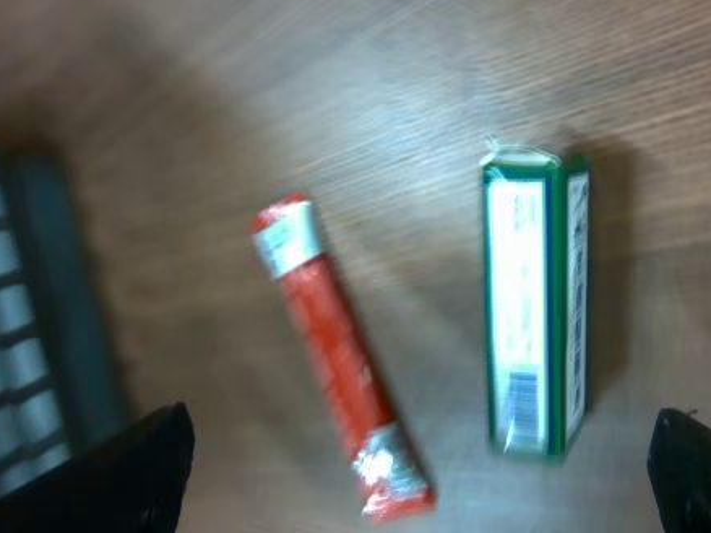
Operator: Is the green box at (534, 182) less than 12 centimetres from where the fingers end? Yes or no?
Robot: Yes.
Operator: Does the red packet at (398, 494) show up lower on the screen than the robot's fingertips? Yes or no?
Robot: Yes.
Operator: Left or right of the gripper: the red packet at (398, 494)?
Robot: Left.
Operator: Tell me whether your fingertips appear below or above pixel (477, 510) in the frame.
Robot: Above.
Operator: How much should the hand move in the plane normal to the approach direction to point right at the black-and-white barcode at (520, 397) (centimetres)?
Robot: Right: 3.0 centimetres and down: 3.8 centimetres.
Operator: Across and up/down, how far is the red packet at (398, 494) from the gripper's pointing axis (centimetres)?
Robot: Left: 1.0 centimetres and down: 13.0 centimetres.
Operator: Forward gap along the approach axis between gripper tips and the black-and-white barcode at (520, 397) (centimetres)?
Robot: Approximately 5.3 centimetres.
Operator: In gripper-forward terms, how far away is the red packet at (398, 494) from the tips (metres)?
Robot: Approximately 0.094 metres.
